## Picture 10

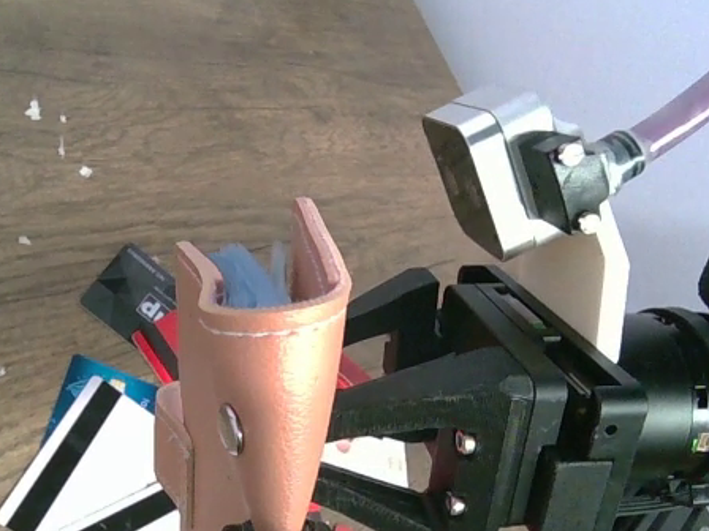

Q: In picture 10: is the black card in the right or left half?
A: Left.
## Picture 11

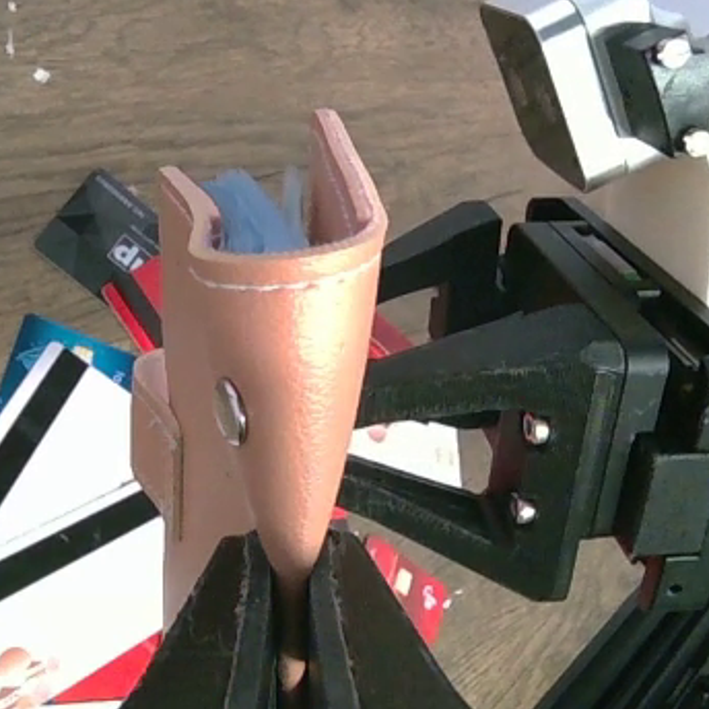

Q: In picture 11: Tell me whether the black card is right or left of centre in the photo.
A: Left.
